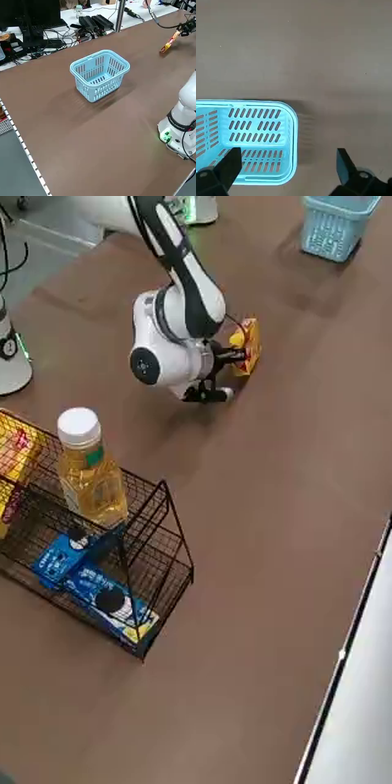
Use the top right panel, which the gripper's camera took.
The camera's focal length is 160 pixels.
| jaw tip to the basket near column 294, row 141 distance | 0.29 m |
